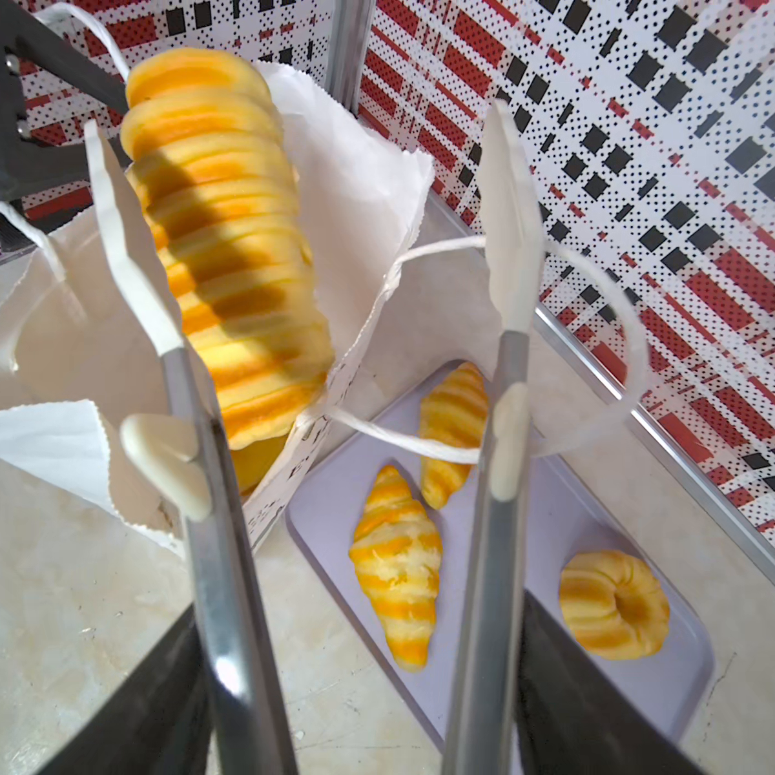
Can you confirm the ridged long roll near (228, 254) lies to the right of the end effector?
no

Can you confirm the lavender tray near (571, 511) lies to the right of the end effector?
yes

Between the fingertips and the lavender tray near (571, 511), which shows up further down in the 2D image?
the fingertips

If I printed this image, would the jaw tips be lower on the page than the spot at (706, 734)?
no

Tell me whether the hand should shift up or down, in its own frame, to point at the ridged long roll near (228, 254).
up

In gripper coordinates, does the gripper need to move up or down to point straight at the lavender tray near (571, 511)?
down

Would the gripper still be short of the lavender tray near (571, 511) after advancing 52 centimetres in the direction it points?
no

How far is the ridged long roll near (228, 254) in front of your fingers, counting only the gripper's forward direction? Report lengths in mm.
roughly 78 millimetres

